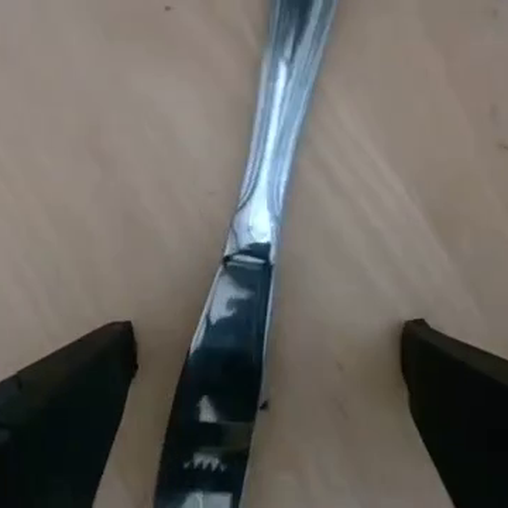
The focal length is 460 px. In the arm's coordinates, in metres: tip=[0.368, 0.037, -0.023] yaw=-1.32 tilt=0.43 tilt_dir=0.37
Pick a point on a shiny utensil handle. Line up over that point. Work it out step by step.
Shiny utensil handle: pixel (260, 203)
Going straight down, the gripper lands at: (268, 334)
Gap right in the image ~ -0.002 m
Gap up in the image ~ 0.028 m
Image right, in the arm's axes = (cos(yaw), sin(yaw)) = (cos(-1.32), sin(-1.32)) = (0.248, -0.969)
Image up, in the arm's axes = (-sin(yaw), cos(yaw)) = (0.969, 0.248)
Move = gap right * image right + gap up * image up = -0.002 * (0.248, -0.969) + 0.028 * (0.969, 0.248) = (0.027, 0.009) m
Goal = tip + move = (0.368, 0.037) + (0.027, 0.009) = (0.395, 0.046) m
Length of the move = sqrt(0.027**2 + 0.009**2) = 0.028 m
Lined up already (within 0.02 m)? 0.028 >= 0.02, so no
